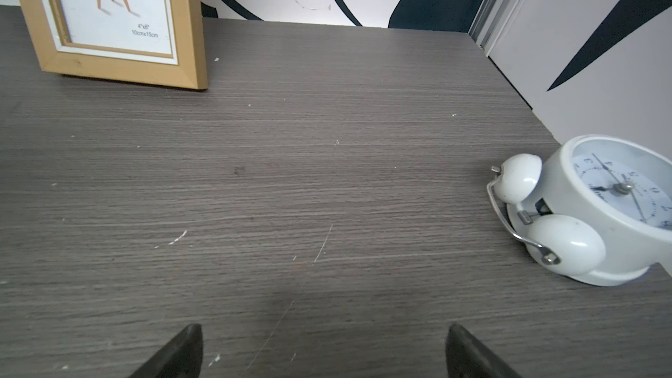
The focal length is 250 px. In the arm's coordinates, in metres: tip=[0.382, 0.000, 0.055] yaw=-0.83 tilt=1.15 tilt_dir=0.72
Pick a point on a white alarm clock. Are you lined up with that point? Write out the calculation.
White alarm clock: at (600, 209)
Spot straight below the gripper: (325, 354)
Gap right in the image ≈ 0.151 m
Gap up in the image ≈ 0.061 m
Image right, in the arm's axes = (cos(yaw), sin(yaw)) = (cos(-0.83), sin(-0.83)) = (0.675, -0.738)
Image up, in the arm's axes = (-sin(yaw), cos(yaw)) = (0.738, 0.675)
Move = gap right * image right + gap up * image up = 0.151 * (0.675, -0.738) + 0.061 * (0.738, 0.675) = (0.147, -0.070) m
Goal = tip + move = (0.382, 0.000) + (0.147, -0.070) = (0.529, -0.070) m
Distance to move = sqrt(0.147^2 + (-0.070)^2) = 0.163 m
Lined up (within 0.02 m)? 0.163 >= 0.02, so no
